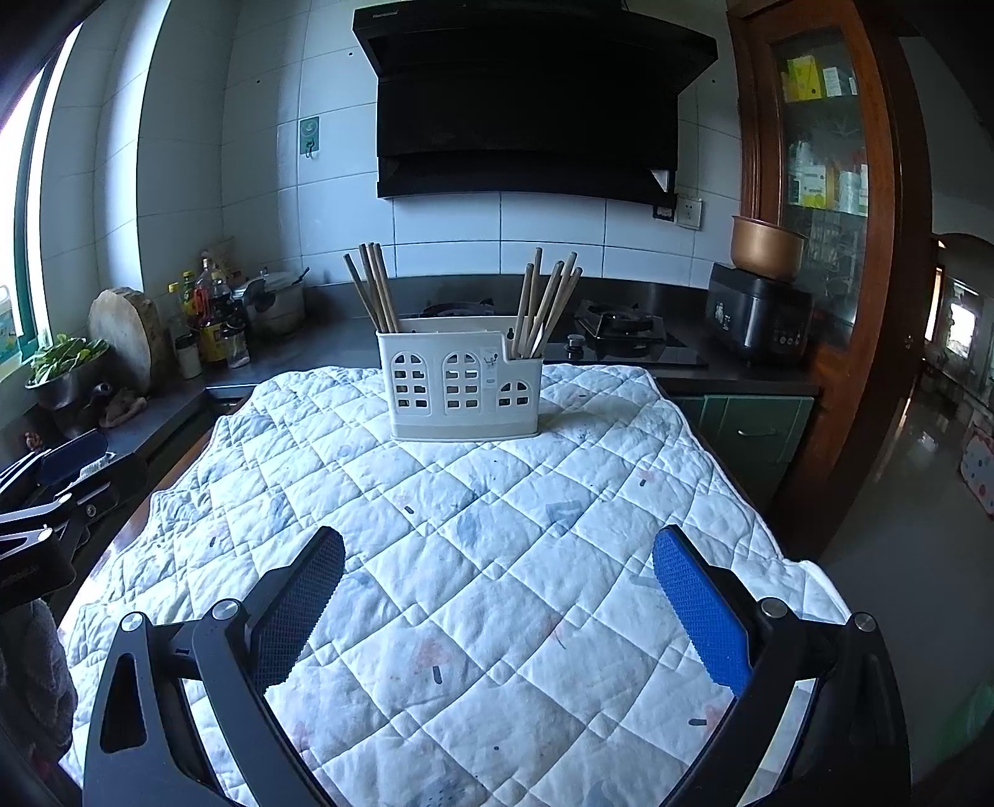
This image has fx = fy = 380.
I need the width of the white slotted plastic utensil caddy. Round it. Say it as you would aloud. Nineteen centimetres.
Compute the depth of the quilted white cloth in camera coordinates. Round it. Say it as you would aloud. Twenty-four centimetres.
